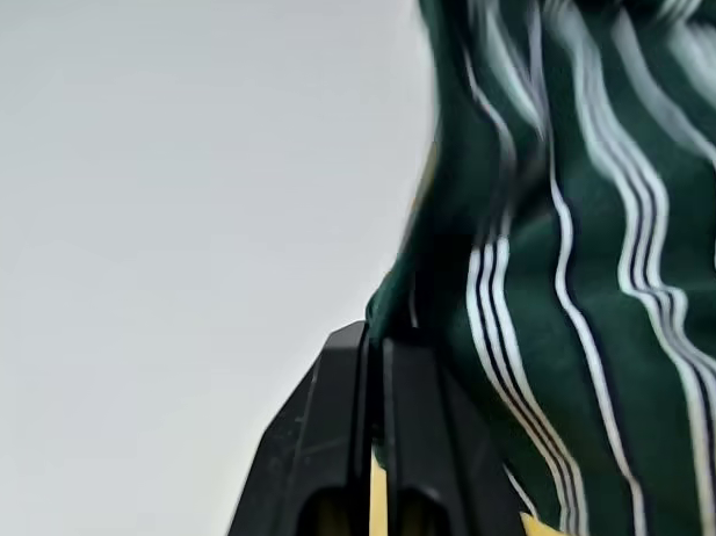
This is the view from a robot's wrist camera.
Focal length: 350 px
Report the depth value at the point at 659,240. (Unit: inches) -> 4.9 in.
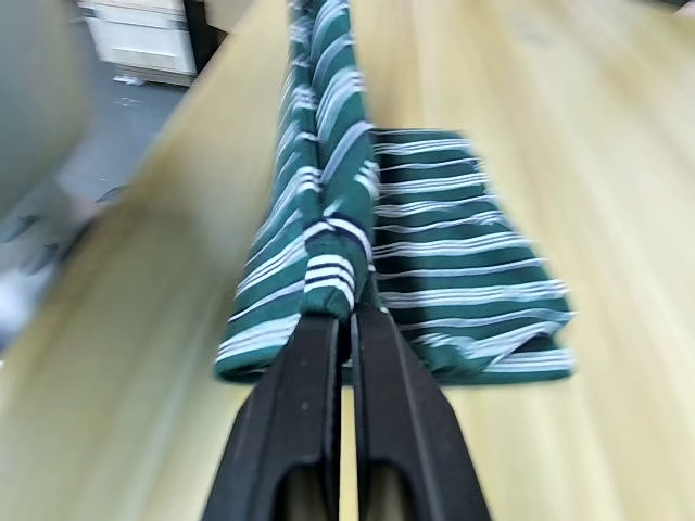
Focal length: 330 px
Report the depth value at the point at 529,481. (Unit: inches) -> 6.1 in.
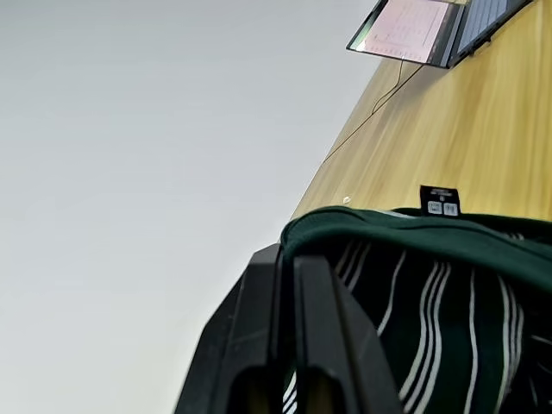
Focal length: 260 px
Report the depth value at the point at 443,74. (Unit: inches) -> 19.5 in.
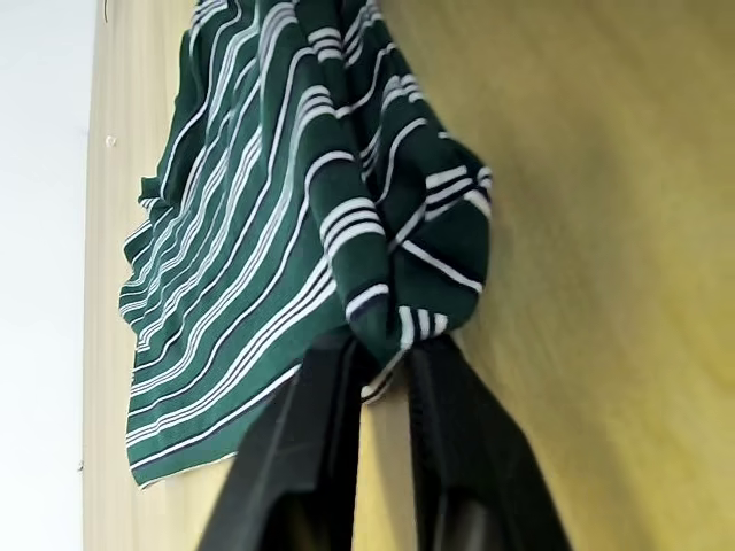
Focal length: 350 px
Report the depth value at the point at 224,495. (Unit: inches) -> 2.1 in.
